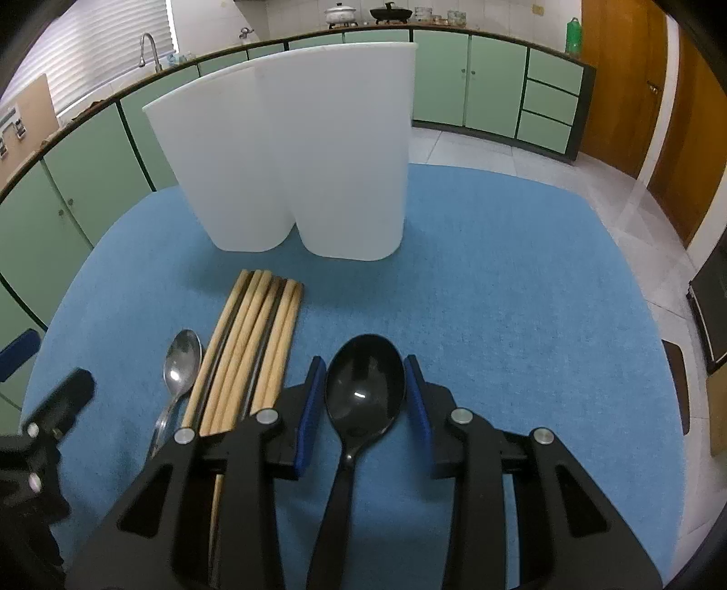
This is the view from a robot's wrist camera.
[request] How far back from the lens is the surface at (598, 234), in cm? Just the number.
[reply] 18.4
[request] Of the surface at (368, 438) and the surface at (421, 152), which one is farther from the camera?
[reply] surface at (421, 152)
[request] how far away is the surface at (466, 117) from the camera in this shot
I need it in cm. Just the number.
[reply] 145.4
[request] If you measured straight from the surface at (466, 117) to the surface at (146, 433) with a ruler, what would you get, in cm? Just the number.
[reply] 199.9
[request] The surface at (146, 433) nearer to the lens than the surface at (461, 135)?
[reply] yep
[request] Can you measure the surface at (598, 234) to the surface at (461, 135), in cm? Just the number.
[reply] 174.2
[request] What's the spatial distance between the surface at (421, 152) and the surface at (188, 146), in cm? Just the number.
[reply] 149.6
[request] What depth would a depth sensor at the camera report for the surface at (188, 146), in cm? Just the number.
[reply] 11.4
